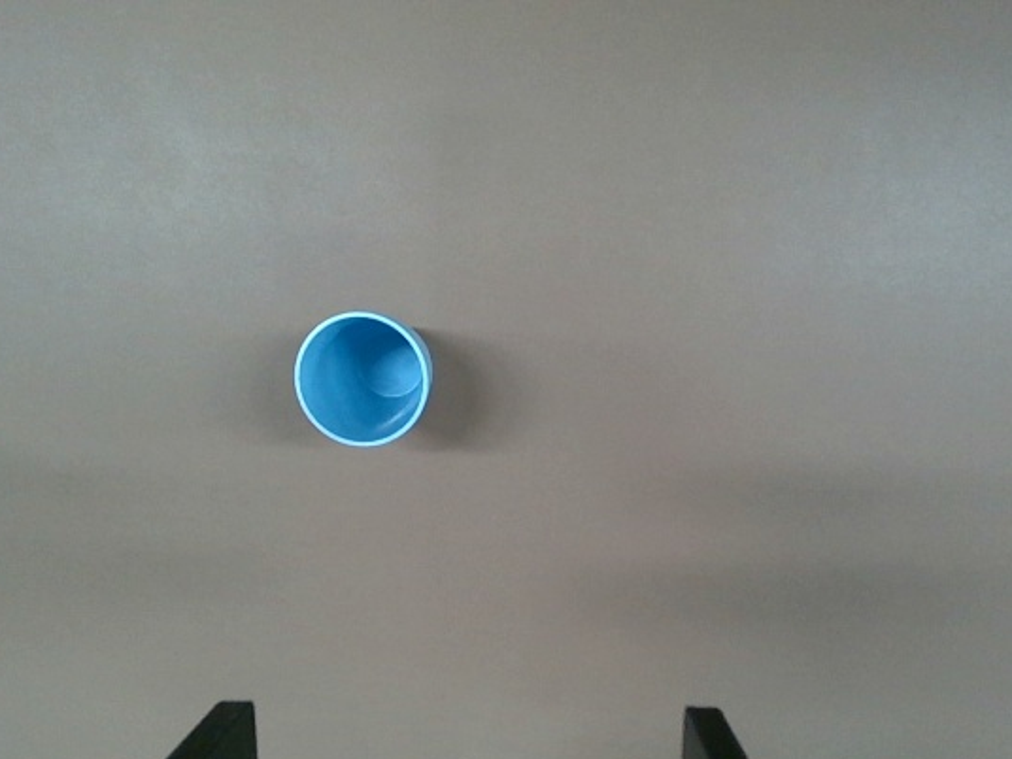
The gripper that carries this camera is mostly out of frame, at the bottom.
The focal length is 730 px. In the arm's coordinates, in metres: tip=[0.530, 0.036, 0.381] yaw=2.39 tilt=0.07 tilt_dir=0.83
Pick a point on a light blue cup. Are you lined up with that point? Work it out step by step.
Light blue cup: pixel (361, 376)
Where the gripper would land: (503, 439)
Error right in the picture ≈ -0.100 m
Error up in the picture ≈ 0.049 m
Picture right, in the arm's axes = (cos(yaw), sin(yaw)) = (cos(2.39), sin(2.39)) = (-0.731, 0.683)
Picture up, in the arm's axes = (-sin(yaw), cos(yaw)) = (-0.683, -0.731)
Move = error right × picture right + error up × picture up = -0.100 × (-0.731, 0.683) + 0.049 × (-0.683, -0.731) = (0.040, -0.104) m
Target = tip + move = (0.530, 0.036) + (0.040, -0.104) = (0.570, -0.068) m
Length of the move = √(0.040² + (-0.104)²) = 0.111 m
Lined up (within 0.02 m)? 0.111 ≥ 0.02, so no
